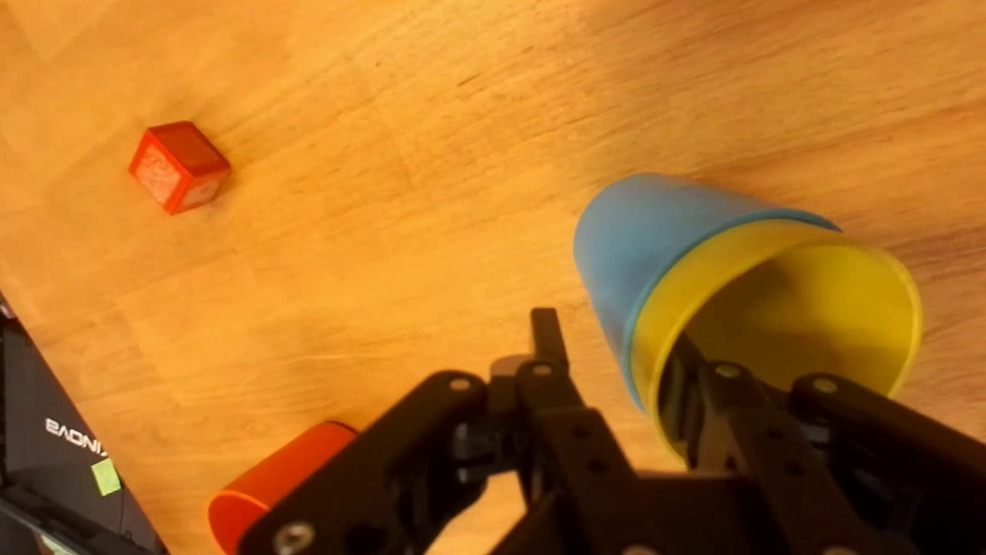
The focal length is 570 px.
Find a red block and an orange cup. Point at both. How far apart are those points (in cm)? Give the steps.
Red block: at (179, 166), depth ≈ 30.9 cm
Orange cup: at (227, 519), depth ≈ 34.7 cm
Offset across the image ≈ 20.9 cm
Depth offset = 34.7 - 30.9 = 3.8 cm
Total distance = sqrt(offset across the image^2 + depth offset^2) = sqrt(20.9^2 + 3.8^2) = 21.2 cm
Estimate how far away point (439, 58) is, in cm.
25.8
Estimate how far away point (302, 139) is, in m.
0.305
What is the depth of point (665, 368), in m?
0.146
